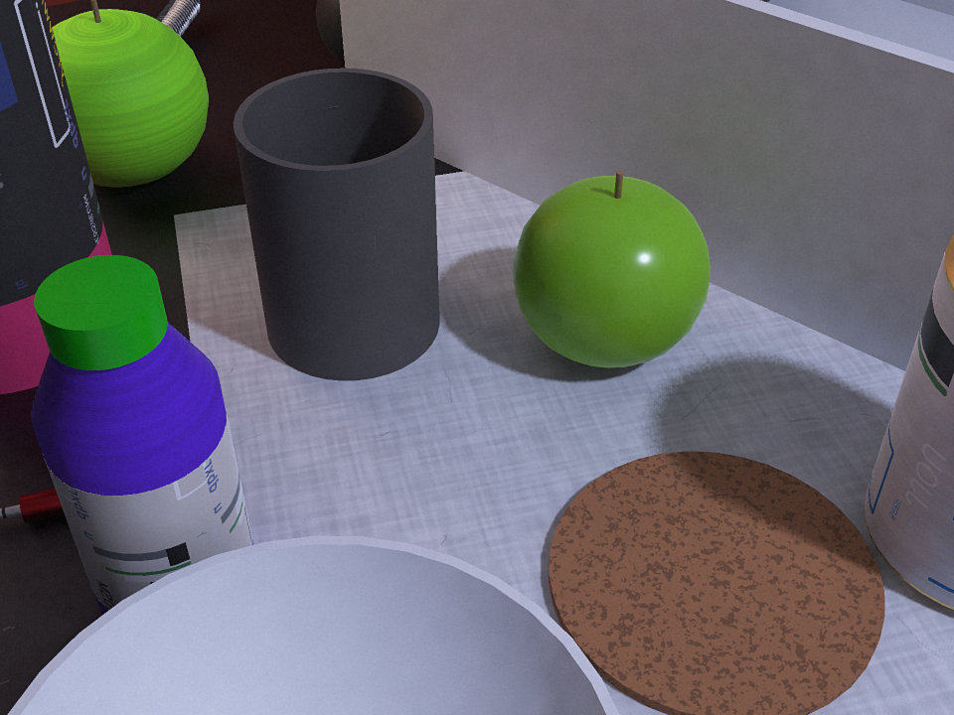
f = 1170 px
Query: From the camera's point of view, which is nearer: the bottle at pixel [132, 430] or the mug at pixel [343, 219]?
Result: The bottle
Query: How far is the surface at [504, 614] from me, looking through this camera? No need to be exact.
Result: 0.31 meters
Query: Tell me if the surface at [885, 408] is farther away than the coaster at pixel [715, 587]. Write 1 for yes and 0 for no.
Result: 1
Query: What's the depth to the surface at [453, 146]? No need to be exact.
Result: 0.54 meters
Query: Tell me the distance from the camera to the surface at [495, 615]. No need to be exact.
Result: 0.31 meters
